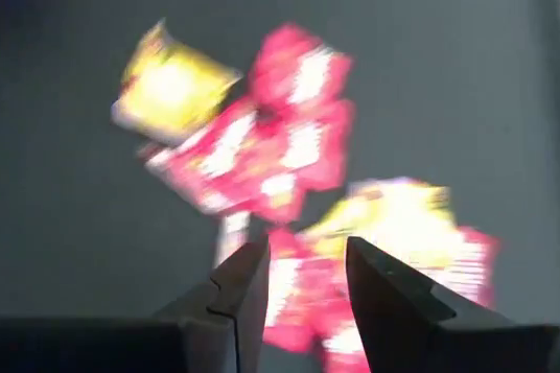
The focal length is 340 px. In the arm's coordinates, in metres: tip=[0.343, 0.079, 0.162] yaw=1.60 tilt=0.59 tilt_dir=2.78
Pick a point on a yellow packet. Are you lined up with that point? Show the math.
Yellow packet: at (176, 83)
Spot straight below the gripper: (241, 248)
Gap right in the picture ~ -0.056 m
Gap up in the picture ~ 0.127 m
Picture right, in the arm's axes = (cos(yaw), sin(yaw)) = (cos(1.60), sin(1.60)) = (-0.029, 1.000)
Picture up, in the arm's axes = (-sin(yaw), cos(yaw)) = (-1.000, -0.029)
Move = gap right * picture right + gap up * picture up = -0.056 * (-0.029, 1.000) + 0.127 * (-1.000, -0.029) = (-0.125, -0.060) m
New position = tip + move = (0.343, 0.079) + (-0.125, -0.060) = (0.218, 0.019) m
Length of the move = sqrt((-0.125)**2 + (-0.060)**2) = 0.139 m
Lined up (within 0.02 m)? 0.139 >= 0.02, so no
